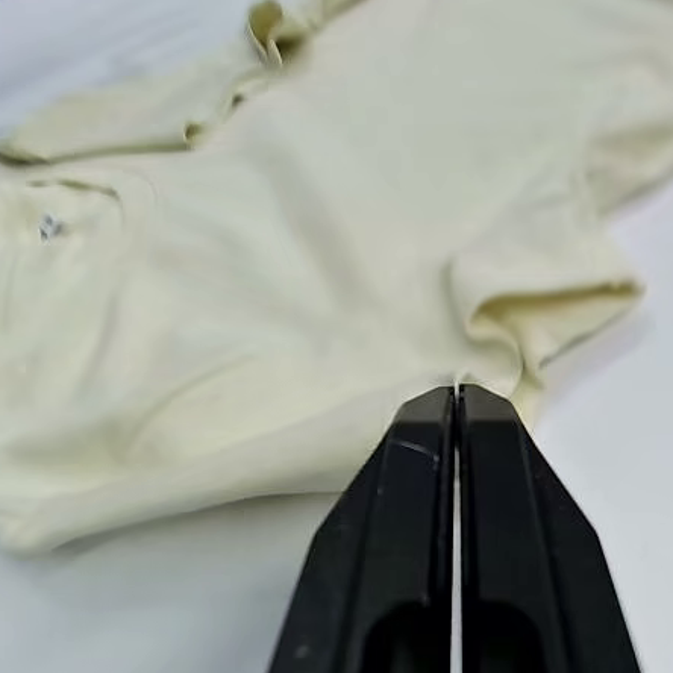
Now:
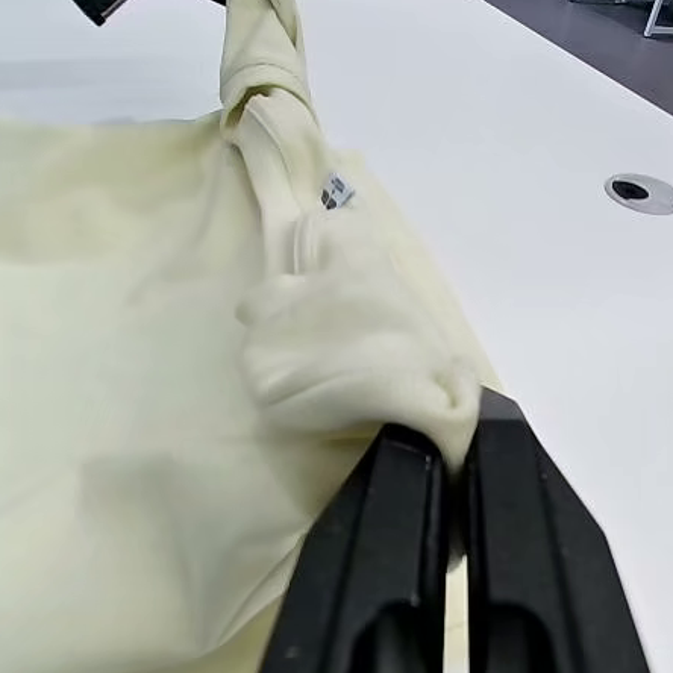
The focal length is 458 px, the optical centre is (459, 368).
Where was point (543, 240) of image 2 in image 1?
out of view
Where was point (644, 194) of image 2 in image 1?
out of view
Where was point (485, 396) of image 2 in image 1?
on the gripper
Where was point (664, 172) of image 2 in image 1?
out of view
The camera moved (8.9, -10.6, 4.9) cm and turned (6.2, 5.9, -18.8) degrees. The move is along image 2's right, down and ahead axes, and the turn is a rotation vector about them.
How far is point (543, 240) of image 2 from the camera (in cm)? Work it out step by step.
Same point in image 1: out of view, so can't triangulate
Depth by eye ≈ 28.6 cm
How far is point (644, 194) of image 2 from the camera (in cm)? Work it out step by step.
Same point in image 1: out of view, so can't triangulate
Depth by eye ≈ 33.9 cm
